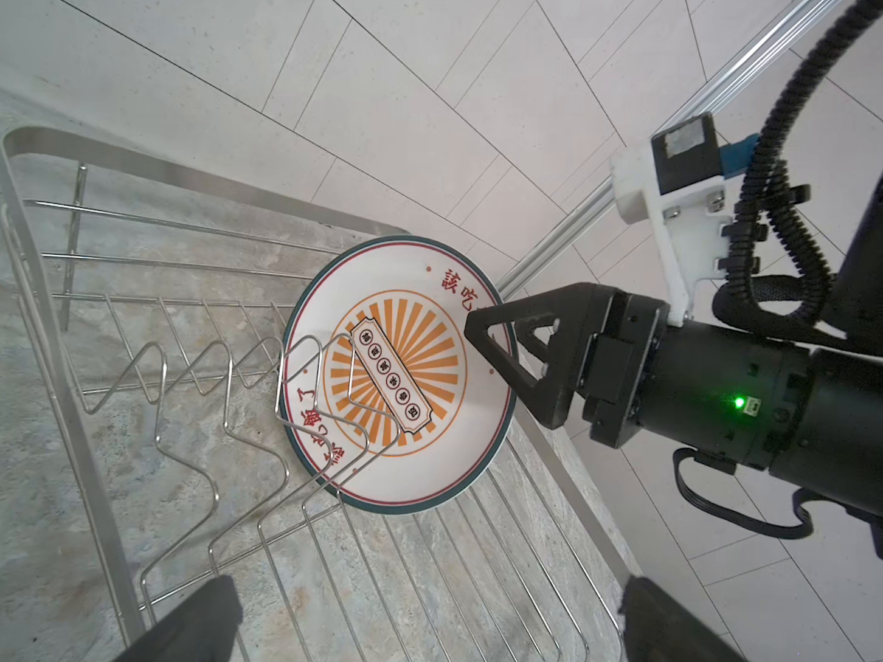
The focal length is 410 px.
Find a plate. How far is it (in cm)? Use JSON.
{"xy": [385, 307], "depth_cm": 29.8}
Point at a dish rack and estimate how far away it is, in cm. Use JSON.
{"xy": [454, 603], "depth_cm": 33.4}
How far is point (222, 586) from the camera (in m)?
0.09
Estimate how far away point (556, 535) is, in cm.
50.0
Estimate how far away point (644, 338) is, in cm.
17.8
